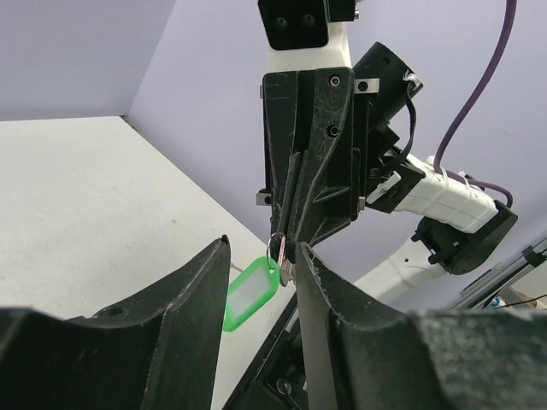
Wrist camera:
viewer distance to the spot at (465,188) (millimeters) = 420
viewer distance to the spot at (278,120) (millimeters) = 209
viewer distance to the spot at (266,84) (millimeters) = 215
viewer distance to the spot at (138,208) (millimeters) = 729
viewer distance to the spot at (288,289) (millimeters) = 815
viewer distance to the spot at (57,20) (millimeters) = 660
